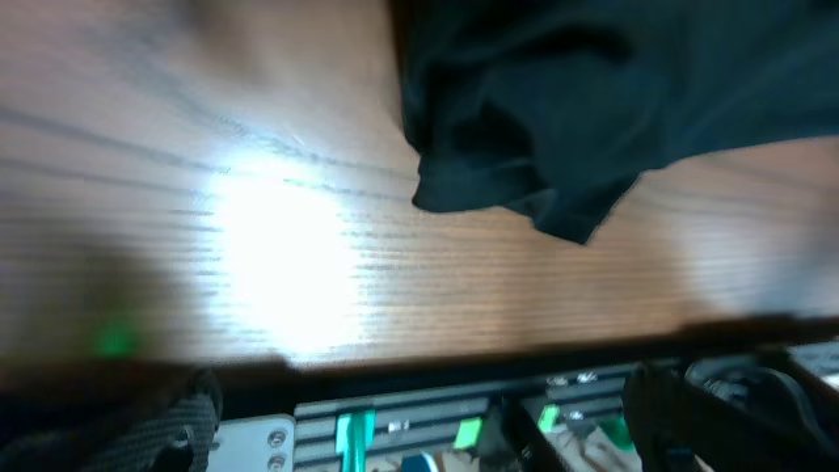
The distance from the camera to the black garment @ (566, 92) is two hundred seven millimetres.
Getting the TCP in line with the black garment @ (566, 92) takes seventy-one millimetres to the right and forty-four millimetres up.
